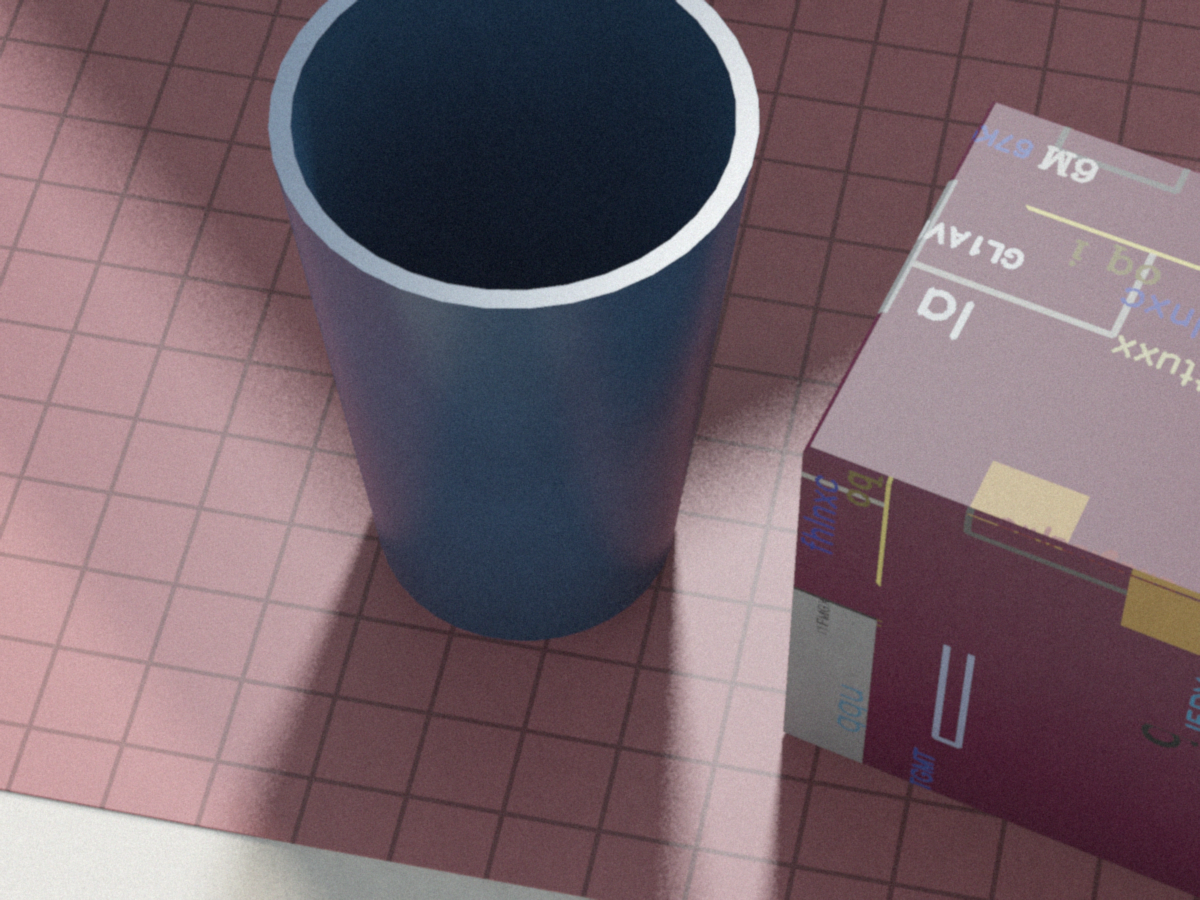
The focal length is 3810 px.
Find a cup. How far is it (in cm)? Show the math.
Position in the image: (518, 189)
Endpoints: (318, 320), (718, 320)
Size in the image = 718 − 318 = 400 px
Real size ≈ 5.7 cm
Depth = focal length × real size / size in the image = 3810 × 5.7 / 400 = 54.3 cm
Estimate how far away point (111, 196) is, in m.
0.643
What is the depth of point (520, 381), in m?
0.522
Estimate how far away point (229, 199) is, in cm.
64.3
